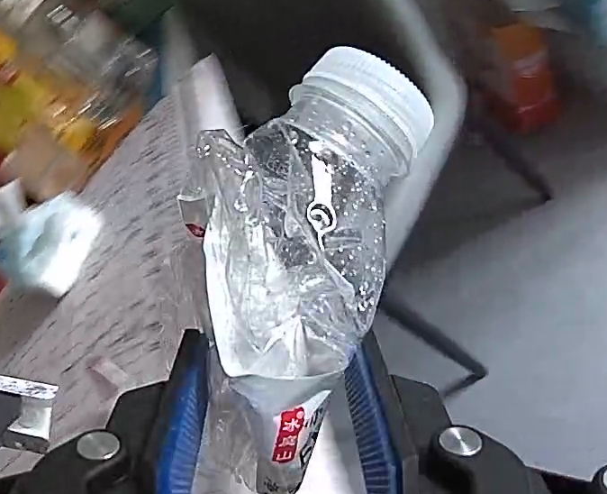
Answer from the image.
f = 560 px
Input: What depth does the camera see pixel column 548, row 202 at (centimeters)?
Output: 104.5 centimeters
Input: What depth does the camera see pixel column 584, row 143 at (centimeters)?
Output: 103.7 centimeters
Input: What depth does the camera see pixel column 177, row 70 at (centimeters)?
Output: 64.3 centimeters
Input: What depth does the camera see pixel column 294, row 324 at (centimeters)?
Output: 10.7 centimeters
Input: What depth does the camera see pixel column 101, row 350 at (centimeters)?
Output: 39.5 centimeters
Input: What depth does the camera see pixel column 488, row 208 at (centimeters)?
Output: 114.5 centimeters
